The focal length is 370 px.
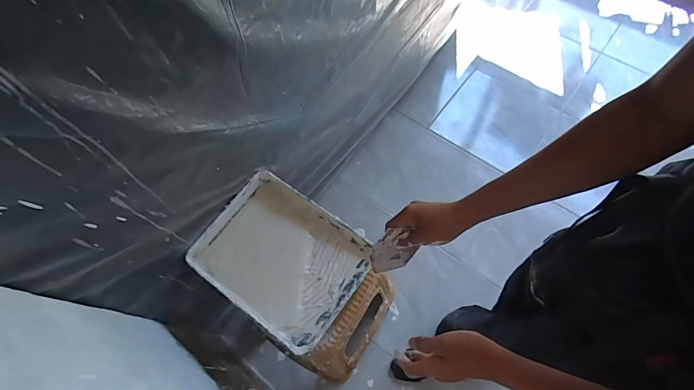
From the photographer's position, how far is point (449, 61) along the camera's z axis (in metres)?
1.60

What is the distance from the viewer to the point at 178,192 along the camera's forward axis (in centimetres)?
69.7

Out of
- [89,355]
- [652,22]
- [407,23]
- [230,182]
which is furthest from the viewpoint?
[652,22]

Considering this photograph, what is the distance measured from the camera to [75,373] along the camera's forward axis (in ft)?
1.47

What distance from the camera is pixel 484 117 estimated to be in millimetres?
1620

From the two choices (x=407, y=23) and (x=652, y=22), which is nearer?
(x=407, y=23)

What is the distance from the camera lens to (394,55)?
1239 mm

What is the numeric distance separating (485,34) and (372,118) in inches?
33.10

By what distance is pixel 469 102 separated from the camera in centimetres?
155.6

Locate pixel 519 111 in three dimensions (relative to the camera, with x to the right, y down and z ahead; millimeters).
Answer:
(700, -338, 1514)

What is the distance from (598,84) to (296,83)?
50.25 inches

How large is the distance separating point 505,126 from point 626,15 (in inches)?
30.01

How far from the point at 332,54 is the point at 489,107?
0.98m

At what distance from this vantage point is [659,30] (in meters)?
1.55

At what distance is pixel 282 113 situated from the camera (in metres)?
0.86

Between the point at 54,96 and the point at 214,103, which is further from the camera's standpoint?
the point at 214,103

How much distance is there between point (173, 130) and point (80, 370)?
1.153 feet

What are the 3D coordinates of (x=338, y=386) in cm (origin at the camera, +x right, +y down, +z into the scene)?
(-2.8, 58.8, 114.5)

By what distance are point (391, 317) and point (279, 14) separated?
94.7cm

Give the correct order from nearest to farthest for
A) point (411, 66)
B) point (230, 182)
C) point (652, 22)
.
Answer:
point (230, 182)
point (411, 66)
point (652, 22)

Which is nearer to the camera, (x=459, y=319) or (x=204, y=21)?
(x=204, y=21)

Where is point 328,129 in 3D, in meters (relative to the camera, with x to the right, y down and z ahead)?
(-0.055, -0.194, 1.110)

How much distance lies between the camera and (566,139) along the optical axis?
444mm
